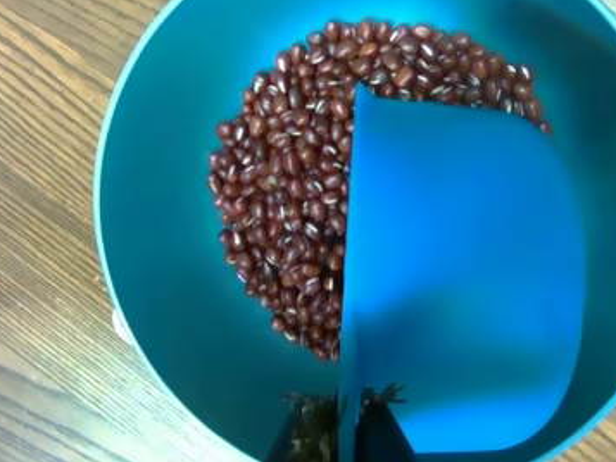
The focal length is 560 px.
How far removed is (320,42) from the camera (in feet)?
0.648

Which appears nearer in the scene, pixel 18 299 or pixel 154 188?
pixel 154 188

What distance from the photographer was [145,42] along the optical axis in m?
0.159

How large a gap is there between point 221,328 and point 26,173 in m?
0.160

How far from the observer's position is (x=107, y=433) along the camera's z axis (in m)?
0.319

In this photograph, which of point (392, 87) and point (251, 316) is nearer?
point (392, 87)

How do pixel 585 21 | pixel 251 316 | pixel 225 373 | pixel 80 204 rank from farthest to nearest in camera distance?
pixel 80 204 > pixel 251 316 > pixel 225 373 > pixel 585 21

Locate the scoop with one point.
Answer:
(465, 292)

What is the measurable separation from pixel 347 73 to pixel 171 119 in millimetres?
62

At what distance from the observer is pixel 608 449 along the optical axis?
0.817 ft

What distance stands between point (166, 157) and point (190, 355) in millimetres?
67

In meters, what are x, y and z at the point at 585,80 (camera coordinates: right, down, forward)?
(0.081, -0.044, 0.155)

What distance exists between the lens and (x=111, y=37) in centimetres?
27.4

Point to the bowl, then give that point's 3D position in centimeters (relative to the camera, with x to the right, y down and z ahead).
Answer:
(154,171), at (-5.0, -2.0, 19.0)

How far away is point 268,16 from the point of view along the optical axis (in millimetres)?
184

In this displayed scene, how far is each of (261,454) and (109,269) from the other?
74 mm

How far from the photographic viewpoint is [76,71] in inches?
11.12

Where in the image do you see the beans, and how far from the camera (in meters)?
(292, 207), 0.203 meters

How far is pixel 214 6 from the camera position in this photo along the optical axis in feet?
0.539

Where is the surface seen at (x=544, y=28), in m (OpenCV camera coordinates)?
(0.069, -0.059, 0.157)
